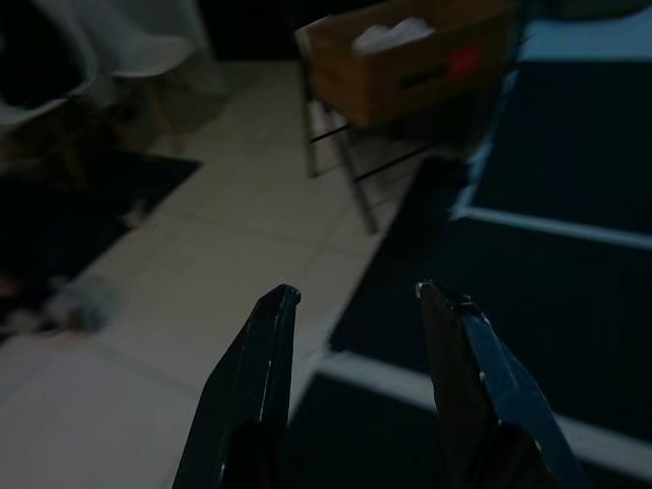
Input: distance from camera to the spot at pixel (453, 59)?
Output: Around 1.004 metres.
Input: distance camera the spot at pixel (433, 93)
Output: About 1.036 metres from the camera.
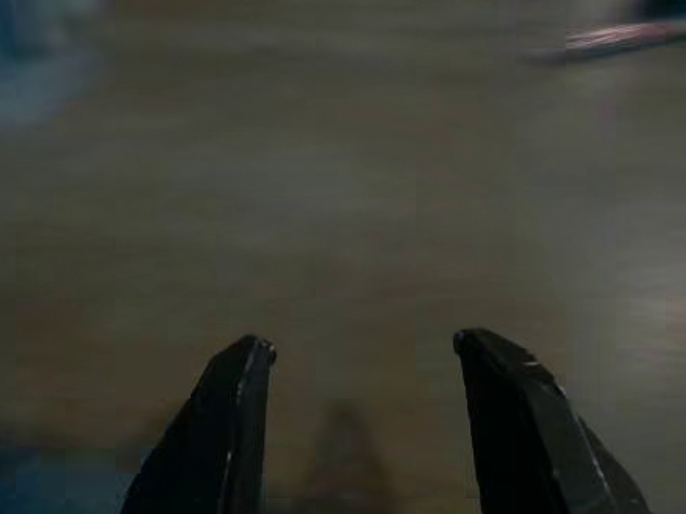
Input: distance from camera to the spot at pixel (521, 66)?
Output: Around 0.262 metres.
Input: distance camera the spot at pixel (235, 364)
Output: About 0.094 metres from the camera.
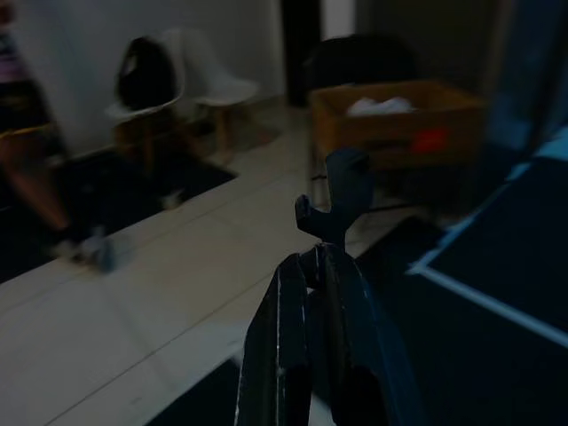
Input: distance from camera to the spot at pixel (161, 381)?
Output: Around 0.988 metres.
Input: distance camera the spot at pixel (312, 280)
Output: About 0.102 metres from the camera.
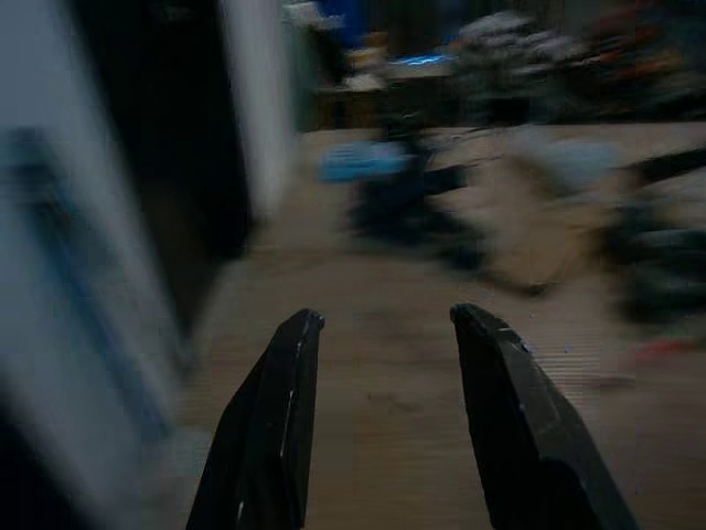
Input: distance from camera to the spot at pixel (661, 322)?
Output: Around 0.264 metres.
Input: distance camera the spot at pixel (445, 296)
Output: About 0.297 metres from the camera.
